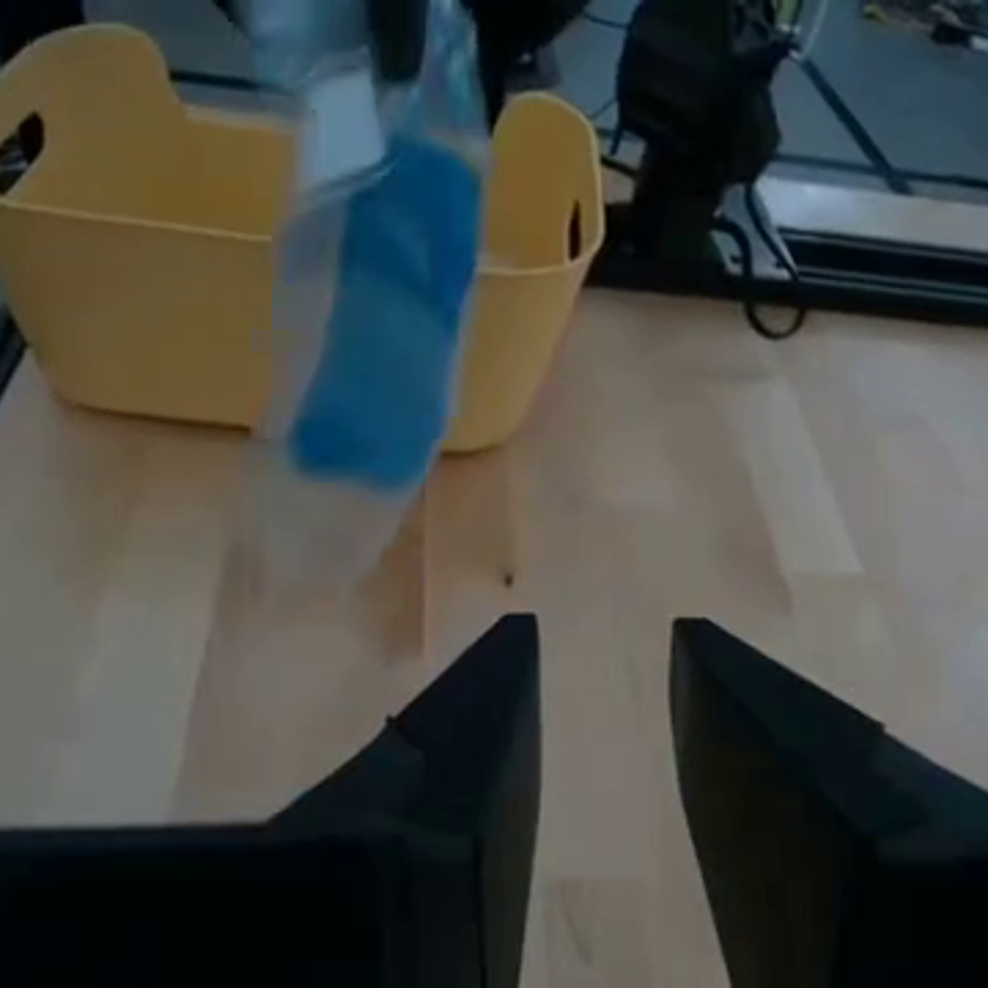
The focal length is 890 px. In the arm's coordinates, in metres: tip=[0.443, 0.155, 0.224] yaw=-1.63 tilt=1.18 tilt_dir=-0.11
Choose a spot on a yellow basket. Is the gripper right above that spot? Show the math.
Yellow basket: pixel (124, 234)
Where the gripper would land: below the image
Gap right in the image ≈ -0.152 m
Gap up in the image ≈ 0.245 m
Image right, in the arm's axes = (cos(yaw), sin(yaw)) = (cos(-1.63), sin(-1.63)) = (-0.059, -0.998)
Image up, in the arm's axes = (-sin(yaw), cos(yaw)) = (0.998, -0.059)
Move = gap right * image right + gap up * image up = -0.152 * (-0.059, -0.998) + 0.245 * (0.998, -0.059) = (0.253, 0.137) m
Goal = tip + move = (0.443, 0.155) + (0.253, 0.137) = (0.696, 0.292) m
Length of the move = sqrt(0.253^2 + 0.137^2) = 0.288 m
Lined up (within 0.02 m)? 0.288 >= 0.02, so no
